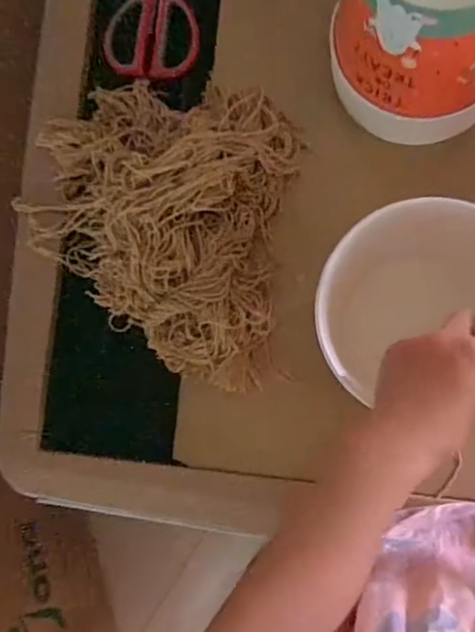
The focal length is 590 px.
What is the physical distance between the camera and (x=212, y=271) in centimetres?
54.1

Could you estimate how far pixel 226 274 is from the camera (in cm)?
54.3

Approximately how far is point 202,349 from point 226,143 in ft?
0.626

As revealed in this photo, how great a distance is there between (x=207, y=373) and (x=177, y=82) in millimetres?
295

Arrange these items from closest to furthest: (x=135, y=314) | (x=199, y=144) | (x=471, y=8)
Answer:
(x=471, y=8), (x=199, y=144), (x=135, y=314)

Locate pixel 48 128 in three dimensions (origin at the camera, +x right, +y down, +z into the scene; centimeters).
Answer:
(-19.4, -19.4, 62.7)

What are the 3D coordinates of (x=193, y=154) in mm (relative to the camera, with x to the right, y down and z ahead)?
(-38, -141, 520)

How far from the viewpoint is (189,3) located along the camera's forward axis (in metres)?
0.625

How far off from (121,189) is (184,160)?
0.071m

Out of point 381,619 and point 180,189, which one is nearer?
point 381,619

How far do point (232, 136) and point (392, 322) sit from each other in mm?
221

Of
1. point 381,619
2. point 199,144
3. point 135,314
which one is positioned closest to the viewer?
point 381,619

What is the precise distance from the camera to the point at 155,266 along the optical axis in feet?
1.747

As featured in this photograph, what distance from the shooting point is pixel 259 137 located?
549mm

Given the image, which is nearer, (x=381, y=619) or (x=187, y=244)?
(x=381, y=619)

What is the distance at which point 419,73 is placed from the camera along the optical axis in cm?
46.2

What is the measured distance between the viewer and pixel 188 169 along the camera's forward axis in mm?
522

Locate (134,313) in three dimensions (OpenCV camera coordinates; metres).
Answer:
(-0.101, -0.003, 0.590)

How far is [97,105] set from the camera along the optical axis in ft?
2.047

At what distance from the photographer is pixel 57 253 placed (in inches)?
24.15

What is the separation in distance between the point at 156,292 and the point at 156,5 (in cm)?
31.7

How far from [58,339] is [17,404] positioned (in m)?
0.074

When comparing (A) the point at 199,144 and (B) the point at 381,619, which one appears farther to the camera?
(A) the point at 199,144
